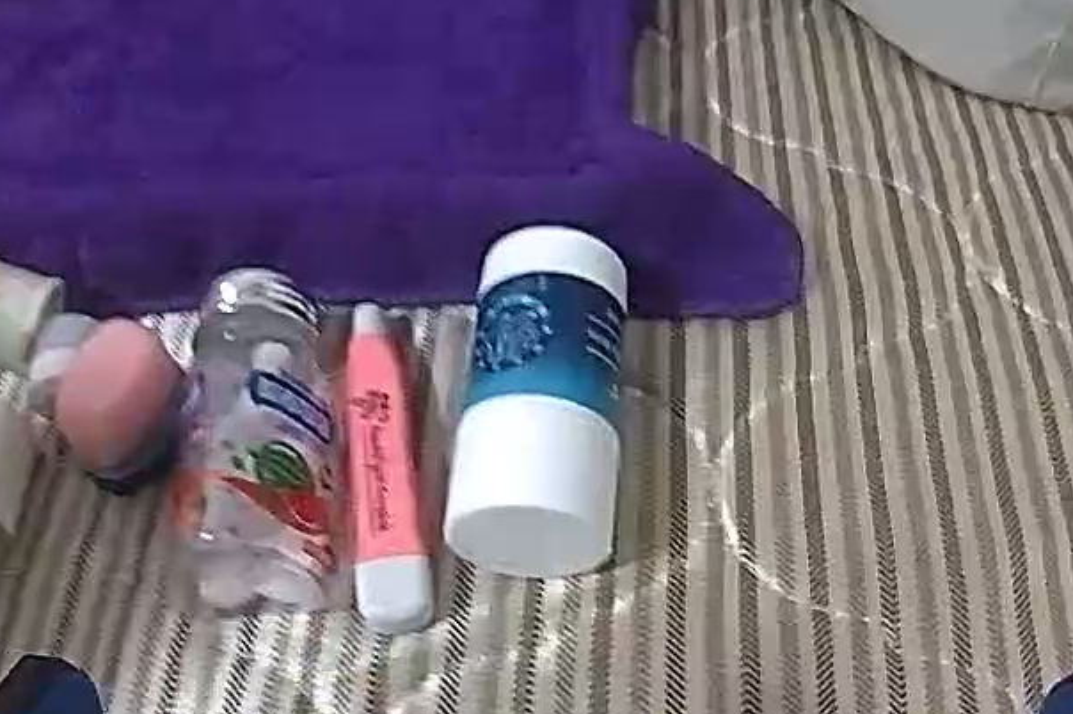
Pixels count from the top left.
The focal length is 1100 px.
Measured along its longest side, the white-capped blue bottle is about 8.0 centimetres.
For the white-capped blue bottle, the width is 3.4 centimetres.
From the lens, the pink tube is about 24.6 centimetres away.
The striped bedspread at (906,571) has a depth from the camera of 23.7 centimetres.
